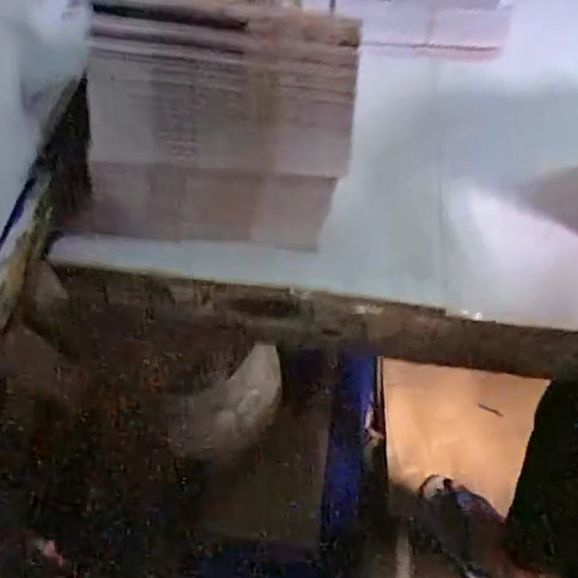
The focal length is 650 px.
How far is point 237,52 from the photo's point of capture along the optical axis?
0.421 meters

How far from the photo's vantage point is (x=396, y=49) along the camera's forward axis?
0.673m

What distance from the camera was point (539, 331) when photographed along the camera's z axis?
0.474m

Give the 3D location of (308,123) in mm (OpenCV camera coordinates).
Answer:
(13, -112, 441)

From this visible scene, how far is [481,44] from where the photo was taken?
67.9 cm

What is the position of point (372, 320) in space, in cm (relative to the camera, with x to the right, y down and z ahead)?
(6.3, 2.3, 48.6)

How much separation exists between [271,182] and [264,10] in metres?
0.110

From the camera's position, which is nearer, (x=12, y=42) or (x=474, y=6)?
(x=12, y=42)

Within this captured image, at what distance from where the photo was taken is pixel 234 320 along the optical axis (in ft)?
1.664

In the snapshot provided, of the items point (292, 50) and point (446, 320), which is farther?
point (446, 320)

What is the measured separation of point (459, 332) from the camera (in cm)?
48.3

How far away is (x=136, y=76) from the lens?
1.397 feet

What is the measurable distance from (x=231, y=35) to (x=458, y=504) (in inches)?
39.13

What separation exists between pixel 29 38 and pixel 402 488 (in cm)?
96.9

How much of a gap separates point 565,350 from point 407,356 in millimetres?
117

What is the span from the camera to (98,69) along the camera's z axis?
0.424m

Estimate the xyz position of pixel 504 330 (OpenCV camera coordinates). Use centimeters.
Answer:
(15.9, 3.1, 47.8)

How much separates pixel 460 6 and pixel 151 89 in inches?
14.59

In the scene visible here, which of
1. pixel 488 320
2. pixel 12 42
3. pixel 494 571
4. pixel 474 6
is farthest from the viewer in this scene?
pixel 494 571

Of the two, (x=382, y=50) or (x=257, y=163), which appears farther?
(x=382, y=50)

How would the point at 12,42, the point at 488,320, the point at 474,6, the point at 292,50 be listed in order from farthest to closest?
the point at 474,6 → the point at 12,42 → the point at 488,320 → the point at 292,50

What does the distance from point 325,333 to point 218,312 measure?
85mm

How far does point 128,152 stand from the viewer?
0.444 m
